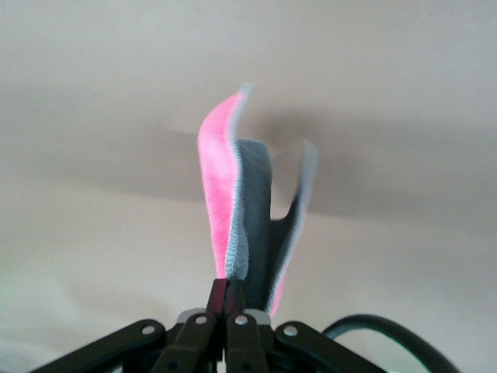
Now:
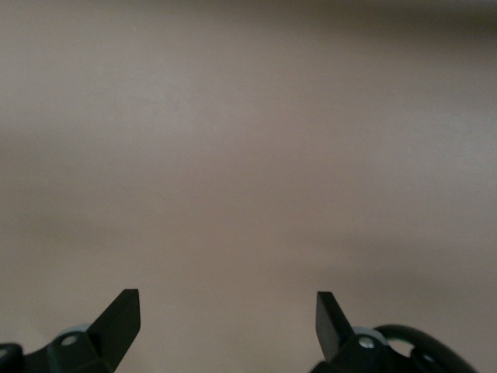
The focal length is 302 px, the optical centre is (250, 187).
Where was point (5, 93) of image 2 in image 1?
out of view
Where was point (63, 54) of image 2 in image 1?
out of view
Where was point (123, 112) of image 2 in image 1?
[117, 24]
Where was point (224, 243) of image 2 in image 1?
[279, 204]
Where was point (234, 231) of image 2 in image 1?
[293, 190]
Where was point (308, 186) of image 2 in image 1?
[401, 124]
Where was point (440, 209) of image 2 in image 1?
out of view
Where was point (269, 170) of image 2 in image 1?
[345, 103]
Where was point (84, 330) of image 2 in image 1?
on the gripper
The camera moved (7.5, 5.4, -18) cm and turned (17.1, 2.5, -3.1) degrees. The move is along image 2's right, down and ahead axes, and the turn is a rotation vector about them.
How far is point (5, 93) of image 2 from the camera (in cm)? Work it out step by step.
In image 1: out of view, so can't triangulate
Depth by eye ≈ 63.8 cm
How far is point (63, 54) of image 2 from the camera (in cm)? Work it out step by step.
In image 1: out of view, so can't triangulate
Depth by eye ≈ 62.0 cm
